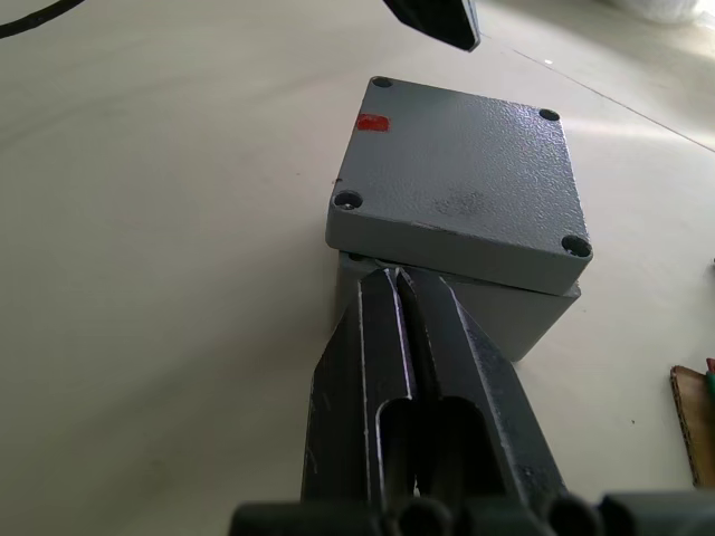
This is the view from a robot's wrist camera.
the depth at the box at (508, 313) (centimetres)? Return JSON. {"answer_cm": 12.7}
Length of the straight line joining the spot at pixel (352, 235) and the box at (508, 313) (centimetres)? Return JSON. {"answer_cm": 5.2}
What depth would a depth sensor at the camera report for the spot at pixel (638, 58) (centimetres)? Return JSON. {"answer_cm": 33.3}
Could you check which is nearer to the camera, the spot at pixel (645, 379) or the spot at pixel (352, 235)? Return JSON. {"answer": "spot at pixel (352, 235)"}
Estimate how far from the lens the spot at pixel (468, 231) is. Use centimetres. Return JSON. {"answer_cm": 10.8}
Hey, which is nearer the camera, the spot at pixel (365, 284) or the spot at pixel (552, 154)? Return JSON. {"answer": "spot at pixel (365, 284)"}
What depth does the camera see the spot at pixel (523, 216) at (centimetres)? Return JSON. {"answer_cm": 11.4}
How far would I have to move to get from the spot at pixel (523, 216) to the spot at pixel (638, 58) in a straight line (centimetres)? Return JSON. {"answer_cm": 31.8}
